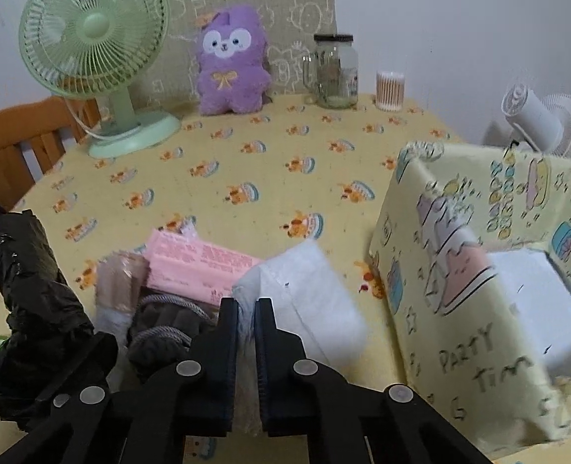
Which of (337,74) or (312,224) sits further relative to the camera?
(337,74)

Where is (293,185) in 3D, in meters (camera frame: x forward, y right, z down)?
(0.319, 0.008, -0.048)

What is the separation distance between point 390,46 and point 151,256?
64.4 cm

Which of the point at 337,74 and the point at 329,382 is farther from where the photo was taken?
the point at 337,74

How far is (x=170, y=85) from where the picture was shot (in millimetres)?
576

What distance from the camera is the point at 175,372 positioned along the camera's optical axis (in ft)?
0.237

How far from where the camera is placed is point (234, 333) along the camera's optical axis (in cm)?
9.4

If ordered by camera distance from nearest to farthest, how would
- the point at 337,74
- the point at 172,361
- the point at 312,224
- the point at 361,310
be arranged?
the point at 172,361 < the point at 361,310 < the point at 312,224 < the point at 337,74

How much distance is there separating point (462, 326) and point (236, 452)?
12.1 centimetres

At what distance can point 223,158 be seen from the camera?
37.7 centimetres

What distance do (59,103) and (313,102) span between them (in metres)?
0.576

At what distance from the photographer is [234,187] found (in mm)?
320

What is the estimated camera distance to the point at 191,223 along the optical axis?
0.900 feet

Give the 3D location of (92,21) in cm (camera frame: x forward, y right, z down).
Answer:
(25.4, -22.6, -26.3)

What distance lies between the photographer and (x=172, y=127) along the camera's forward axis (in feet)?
1.550

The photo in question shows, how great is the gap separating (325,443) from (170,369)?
0.150ft

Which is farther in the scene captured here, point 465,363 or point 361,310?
point 361,310

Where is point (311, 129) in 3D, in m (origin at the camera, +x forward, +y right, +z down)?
(0.445, 0.042, -0.154)

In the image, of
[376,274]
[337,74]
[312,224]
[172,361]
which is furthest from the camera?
[337,74]

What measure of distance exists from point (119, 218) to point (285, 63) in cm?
47.6

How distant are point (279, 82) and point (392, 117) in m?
0.252

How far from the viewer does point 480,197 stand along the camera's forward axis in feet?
0.587

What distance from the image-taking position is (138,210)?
11.65 inches
